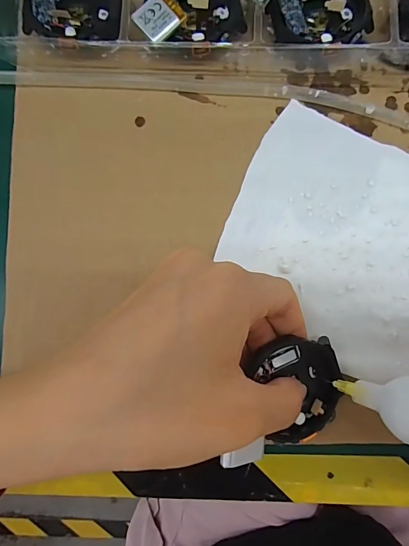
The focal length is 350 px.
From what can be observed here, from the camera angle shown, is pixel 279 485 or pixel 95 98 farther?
pixel 95 98

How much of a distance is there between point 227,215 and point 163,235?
3.7 centimetres

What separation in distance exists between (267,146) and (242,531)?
280 millimetres

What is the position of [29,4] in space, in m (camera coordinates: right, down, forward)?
(-0.095, -0.146, 0.195)

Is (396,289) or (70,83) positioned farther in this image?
(70,83)

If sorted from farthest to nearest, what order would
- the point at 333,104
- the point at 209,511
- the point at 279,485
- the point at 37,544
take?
the point at 37,544 → the point at 209,511 → the point at 333,104 → the point at 279,485

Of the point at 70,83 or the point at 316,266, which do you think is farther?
the point at 70,83

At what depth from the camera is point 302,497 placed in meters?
0.172

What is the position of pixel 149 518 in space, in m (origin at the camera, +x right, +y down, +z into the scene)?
(-0.054, 0.241, 0.339)

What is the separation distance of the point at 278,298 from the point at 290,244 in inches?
2.11

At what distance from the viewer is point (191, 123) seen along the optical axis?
0.201 m

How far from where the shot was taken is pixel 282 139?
19.5 cm

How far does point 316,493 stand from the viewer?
0.173 m

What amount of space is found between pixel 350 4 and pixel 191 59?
9.3 centimetres

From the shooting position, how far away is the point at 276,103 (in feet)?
0.653

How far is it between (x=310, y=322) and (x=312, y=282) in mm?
21

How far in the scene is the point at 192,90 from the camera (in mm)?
202

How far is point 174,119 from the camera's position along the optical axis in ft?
0.659

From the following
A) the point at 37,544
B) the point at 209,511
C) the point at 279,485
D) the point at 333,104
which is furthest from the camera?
the point at 37,544

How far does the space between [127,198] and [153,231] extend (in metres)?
0.024

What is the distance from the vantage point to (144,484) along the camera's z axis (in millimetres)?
175

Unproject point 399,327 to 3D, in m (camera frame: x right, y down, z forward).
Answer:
(0.100, 0.028, 0.177)

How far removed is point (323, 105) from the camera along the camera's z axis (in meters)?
0.197
